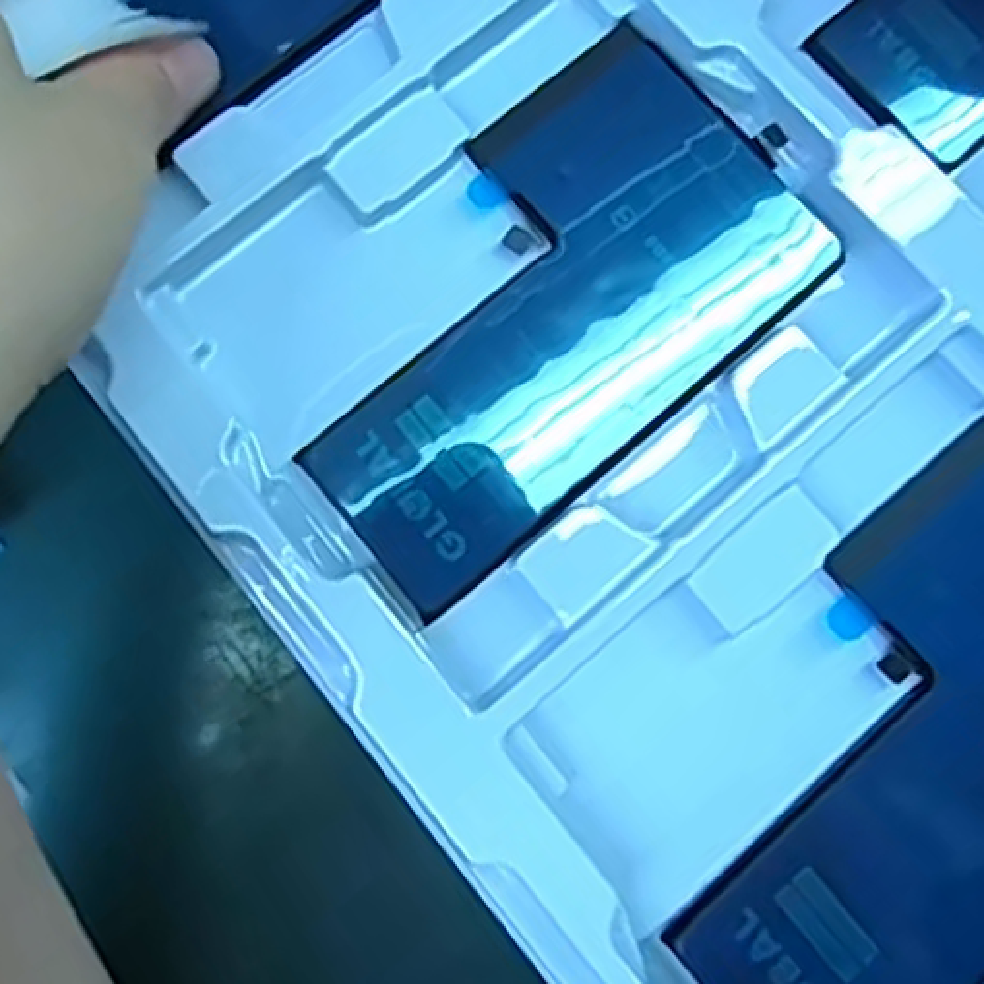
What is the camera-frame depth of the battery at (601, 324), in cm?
22.3
